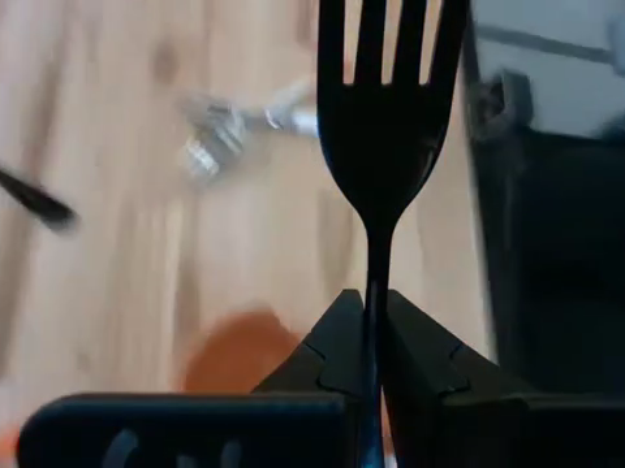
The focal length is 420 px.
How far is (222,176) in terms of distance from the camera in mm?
303

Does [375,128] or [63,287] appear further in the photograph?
[63,287]

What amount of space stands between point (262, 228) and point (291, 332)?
0.245 ft

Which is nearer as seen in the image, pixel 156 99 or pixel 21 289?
pixel 21 289

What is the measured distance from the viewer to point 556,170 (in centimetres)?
35.1

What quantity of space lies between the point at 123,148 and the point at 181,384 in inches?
6.36

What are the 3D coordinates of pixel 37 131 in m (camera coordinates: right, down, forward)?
(-0.181, -0.067, 0.286)

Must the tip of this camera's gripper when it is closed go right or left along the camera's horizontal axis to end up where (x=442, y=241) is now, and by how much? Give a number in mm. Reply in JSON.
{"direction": "right", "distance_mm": 86}

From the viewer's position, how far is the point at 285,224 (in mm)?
303

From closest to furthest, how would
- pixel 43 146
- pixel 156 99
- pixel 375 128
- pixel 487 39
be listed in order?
pixel 375 128 → pixel 43 146 → pixel 156 99 → pixel 487 39

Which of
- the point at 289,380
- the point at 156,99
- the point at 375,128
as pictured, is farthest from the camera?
the point at 156,99

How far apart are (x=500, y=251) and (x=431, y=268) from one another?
0.210ft

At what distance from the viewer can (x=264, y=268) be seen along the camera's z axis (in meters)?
0.291

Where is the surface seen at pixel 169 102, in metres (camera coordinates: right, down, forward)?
(-0.103, -0.096, 0.311)

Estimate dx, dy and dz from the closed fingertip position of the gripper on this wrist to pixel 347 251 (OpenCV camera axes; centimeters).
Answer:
(0.9, -0.7, 19.8)

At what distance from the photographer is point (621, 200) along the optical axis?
35.5 centimetres

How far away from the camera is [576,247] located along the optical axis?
34.0 cm

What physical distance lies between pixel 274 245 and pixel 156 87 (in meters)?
0.143

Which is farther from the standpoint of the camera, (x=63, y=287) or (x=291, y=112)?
(x=291, y=112)

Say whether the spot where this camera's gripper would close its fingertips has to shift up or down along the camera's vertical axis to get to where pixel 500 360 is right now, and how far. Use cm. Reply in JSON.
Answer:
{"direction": "down", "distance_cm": 7.5}

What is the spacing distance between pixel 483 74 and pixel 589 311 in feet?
0.758

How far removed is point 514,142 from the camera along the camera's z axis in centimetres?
33.0

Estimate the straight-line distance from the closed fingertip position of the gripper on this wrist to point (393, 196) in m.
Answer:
0.032

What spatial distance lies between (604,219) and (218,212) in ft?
1.064

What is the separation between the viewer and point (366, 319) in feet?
0.288

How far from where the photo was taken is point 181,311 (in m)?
0.273

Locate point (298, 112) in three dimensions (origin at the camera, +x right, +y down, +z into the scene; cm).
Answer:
(-1.0, -9.4, 32.8)
